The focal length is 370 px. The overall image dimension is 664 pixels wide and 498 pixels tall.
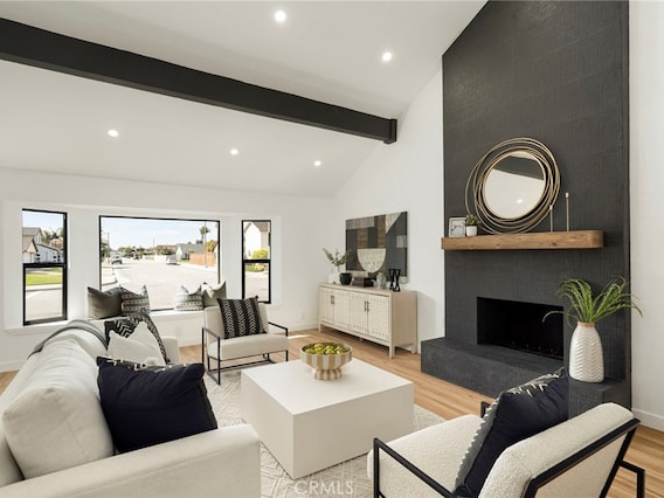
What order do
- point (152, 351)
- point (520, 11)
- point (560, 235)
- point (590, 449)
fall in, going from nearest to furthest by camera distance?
1. point (590, 449)
2. point (152, 351)
3. point (560, 235)
4. point (520, 11)

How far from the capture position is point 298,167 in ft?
18.1

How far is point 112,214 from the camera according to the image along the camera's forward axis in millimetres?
5356

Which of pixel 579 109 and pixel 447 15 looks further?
pixel 447 15

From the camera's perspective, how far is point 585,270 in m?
3.05

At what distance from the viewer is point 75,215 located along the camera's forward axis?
5.00 m

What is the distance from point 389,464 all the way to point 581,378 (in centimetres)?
206

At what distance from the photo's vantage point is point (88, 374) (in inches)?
63.7

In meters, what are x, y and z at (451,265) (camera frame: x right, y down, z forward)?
(1.36, 0.19, 4.24)

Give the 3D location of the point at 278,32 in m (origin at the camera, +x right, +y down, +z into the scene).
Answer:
(-0.50, -2.03, 3.49)

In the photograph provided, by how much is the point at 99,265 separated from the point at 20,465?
15.1ft

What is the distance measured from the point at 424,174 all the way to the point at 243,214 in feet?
9.21

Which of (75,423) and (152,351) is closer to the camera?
(75,423)

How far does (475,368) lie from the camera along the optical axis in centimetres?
353

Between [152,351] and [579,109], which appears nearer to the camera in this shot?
[152,351]

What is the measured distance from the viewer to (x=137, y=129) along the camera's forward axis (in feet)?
13.5

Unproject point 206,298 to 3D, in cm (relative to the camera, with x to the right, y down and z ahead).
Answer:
(-191, 75, 568)

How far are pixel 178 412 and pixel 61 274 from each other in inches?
178

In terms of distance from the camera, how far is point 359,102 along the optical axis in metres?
4.68

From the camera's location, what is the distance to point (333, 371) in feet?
8.73

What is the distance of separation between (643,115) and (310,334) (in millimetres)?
4780

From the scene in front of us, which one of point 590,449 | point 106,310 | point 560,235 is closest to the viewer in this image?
point 590,449

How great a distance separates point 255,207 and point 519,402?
509 centimetres
